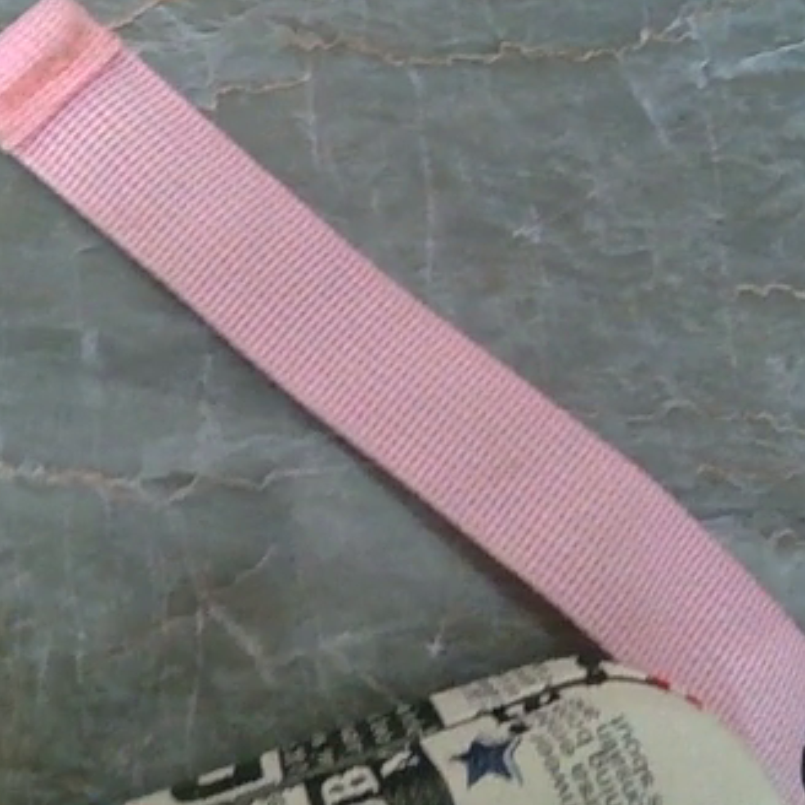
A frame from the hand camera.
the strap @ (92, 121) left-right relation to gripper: left
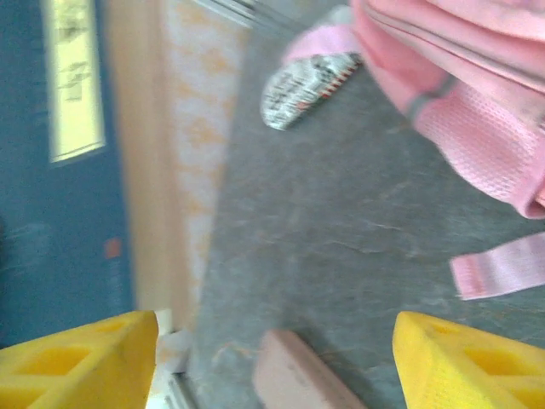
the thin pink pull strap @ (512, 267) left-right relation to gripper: right
